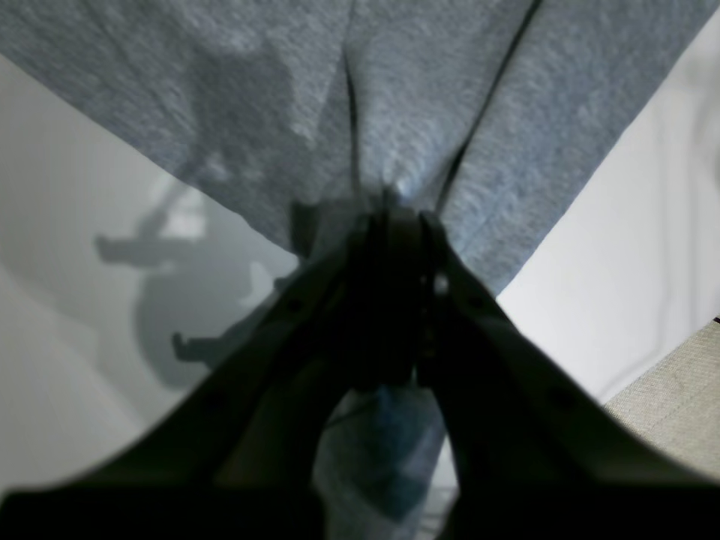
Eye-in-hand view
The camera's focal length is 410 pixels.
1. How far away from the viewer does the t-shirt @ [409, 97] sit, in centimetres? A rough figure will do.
16 centimetres.
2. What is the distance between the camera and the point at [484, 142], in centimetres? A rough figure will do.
16 centimetres.
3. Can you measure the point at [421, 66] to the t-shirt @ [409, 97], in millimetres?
13 millimetres.
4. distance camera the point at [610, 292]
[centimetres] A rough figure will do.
23 centimetres.
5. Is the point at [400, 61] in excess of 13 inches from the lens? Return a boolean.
False
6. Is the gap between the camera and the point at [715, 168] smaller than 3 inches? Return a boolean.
False
